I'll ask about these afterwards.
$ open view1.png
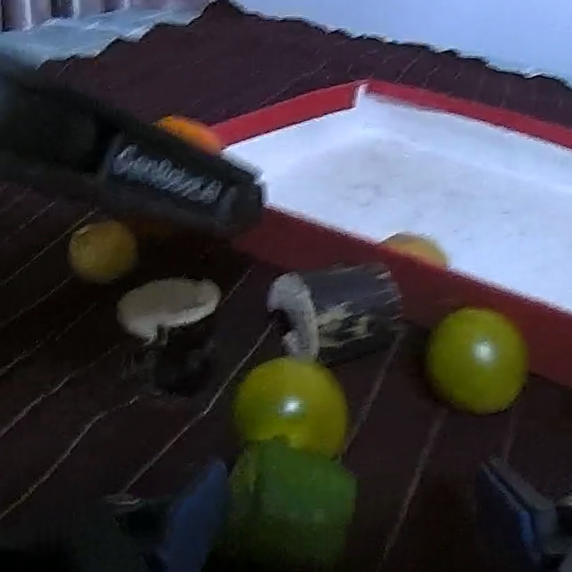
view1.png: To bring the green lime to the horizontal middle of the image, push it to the left.
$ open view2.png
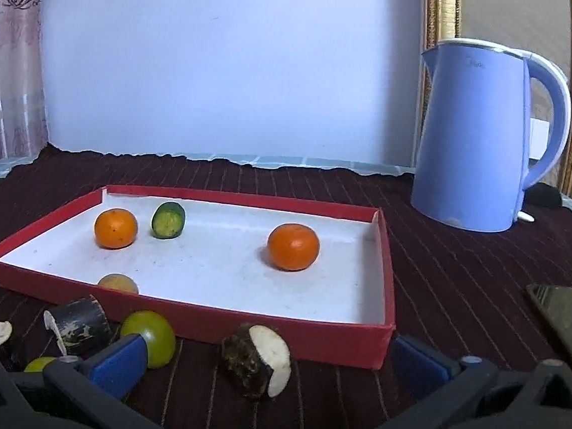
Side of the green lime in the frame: left.
